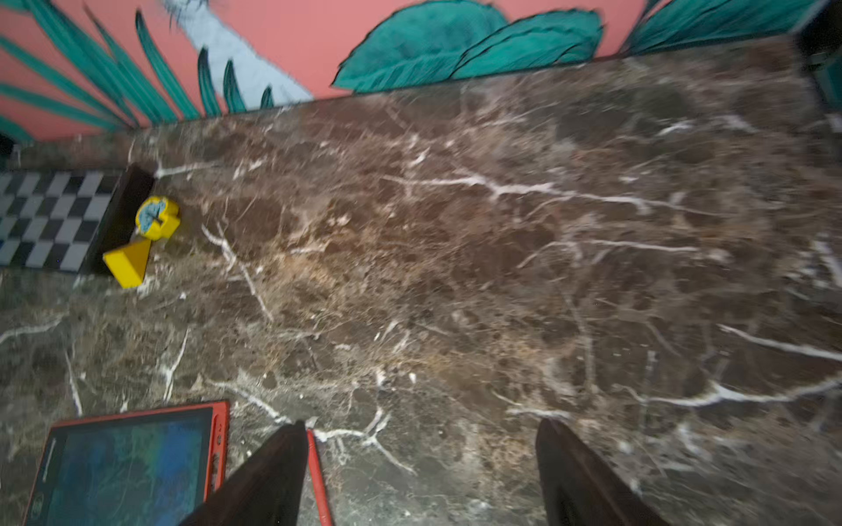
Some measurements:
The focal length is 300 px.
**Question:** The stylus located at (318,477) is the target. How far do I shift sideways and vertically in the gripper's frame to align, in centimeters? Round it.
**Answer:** The in-plane displacement from the gripper axis to the stylus located at (318,477) amounts to 9 cm to the left and 18 cm down.

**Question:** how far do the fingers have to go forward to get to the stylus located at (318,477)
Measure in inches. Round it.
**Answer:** Ignoring sideways offset, the stylus located at (318,477) is ahead of the fingertips along the approach axis by 3 in.

